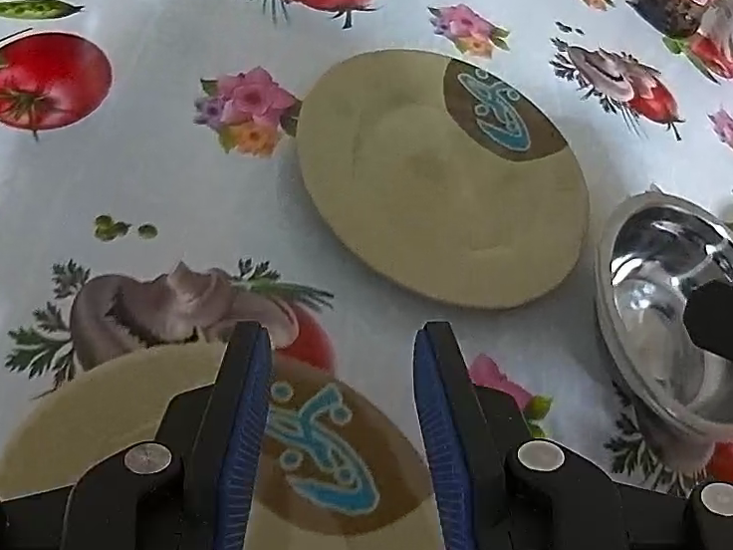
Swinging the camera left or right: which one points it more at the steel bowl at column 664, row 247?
right

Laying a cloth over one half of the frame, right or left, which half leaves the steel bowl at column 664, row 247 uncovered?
left

